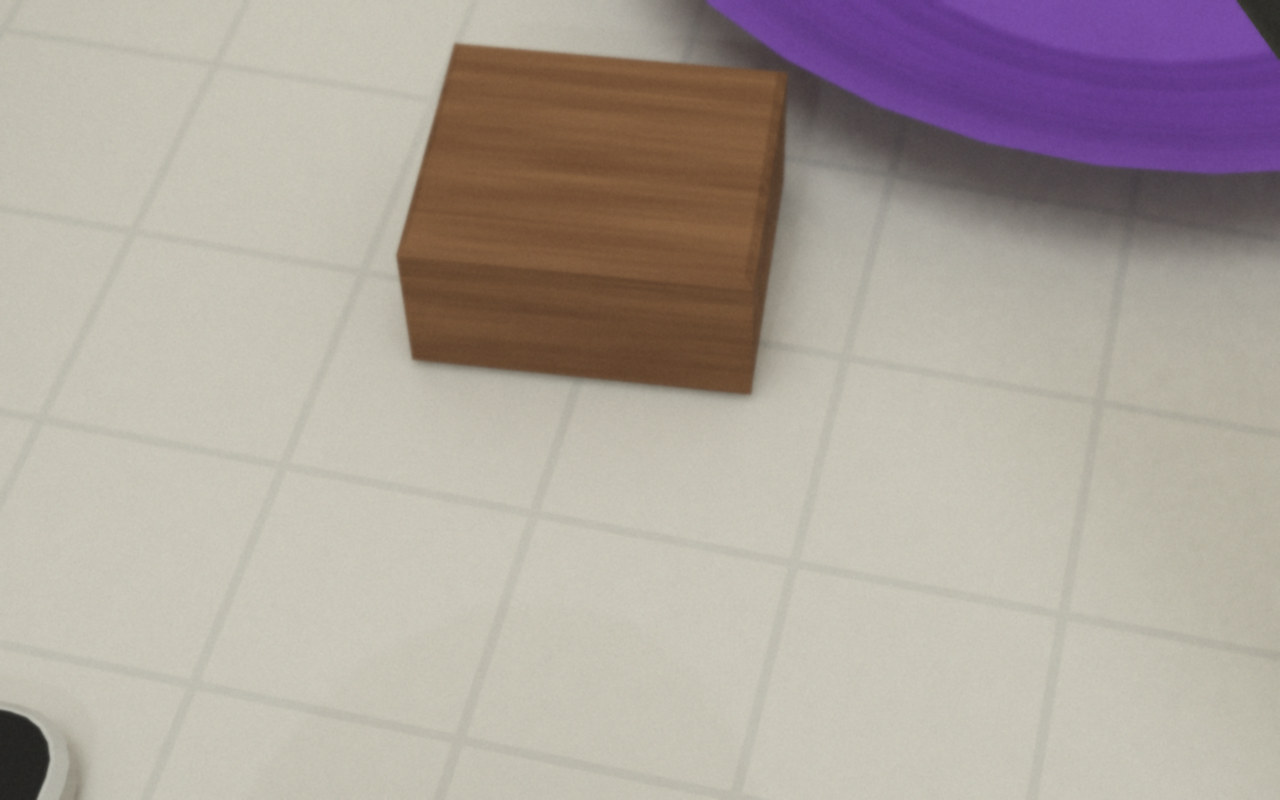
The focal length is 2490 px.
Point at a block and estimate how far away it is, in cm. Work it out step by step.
Pixel: (596, 218)
Endpoints: (573, 376), (606, 56)
Span in the image = √((606 − 573)² + (376 − 56)²) = 322 px
Physical span ≈ 4.6 cm
Depth = focal length × physical span / span in the image = 2490 × 4.6 / 322 = 35.6 cm
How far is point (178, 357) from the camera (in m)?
0.356
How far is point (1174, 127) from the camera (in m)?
0.357
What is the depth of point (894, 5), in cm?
38.5
